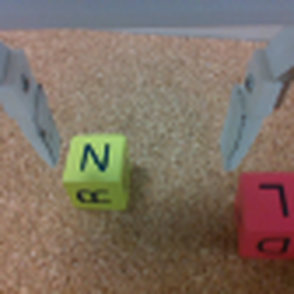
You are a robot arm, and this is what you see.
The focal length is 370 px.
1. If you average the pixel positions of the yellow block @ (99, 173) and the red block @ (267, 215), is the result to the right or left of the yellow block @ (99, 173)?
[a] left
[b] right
b
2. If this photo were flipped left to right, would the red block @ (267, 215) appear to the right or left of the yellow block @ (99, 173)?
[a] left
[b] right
a
